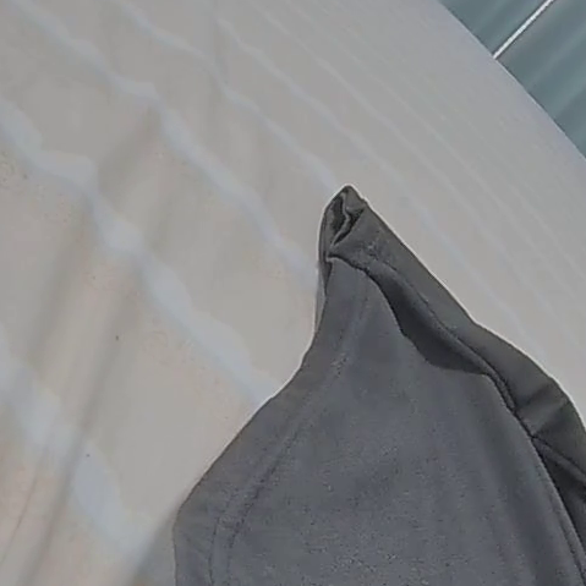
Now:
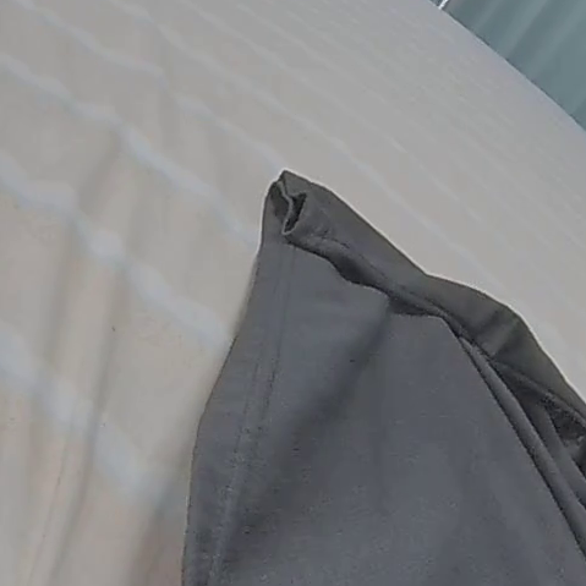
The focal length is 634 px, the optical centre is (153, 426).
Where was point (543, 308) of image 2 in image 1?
[582, 386]
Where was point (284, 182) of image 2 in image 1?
[345, 196]
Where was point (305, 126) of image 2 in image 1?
[358, 147]
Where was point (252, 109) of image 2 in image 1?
[305, 118]
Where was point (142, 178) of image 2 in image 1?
[175, 168]
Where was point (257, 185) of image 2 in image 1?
[309, 197]
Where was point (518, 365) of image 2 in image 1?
[561, 448]
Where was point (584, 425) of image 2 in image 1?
out of view
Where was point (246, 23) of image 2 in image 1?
[307, 31]
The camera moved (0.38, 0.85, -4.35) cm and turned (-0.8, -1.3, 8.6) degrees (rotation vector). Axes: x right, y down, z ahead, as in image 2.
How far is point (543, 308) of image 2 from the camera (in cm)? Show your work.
Match in image 1: (582, 386)
Lens distortion: too large to triangulate
Depth ≈ 41.4 cm
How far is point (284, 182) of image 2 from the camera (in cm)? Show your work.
Match in image 1: (345, 196)
Lens distortion: too large to triangulate
Depth ≈ 32.5 cm
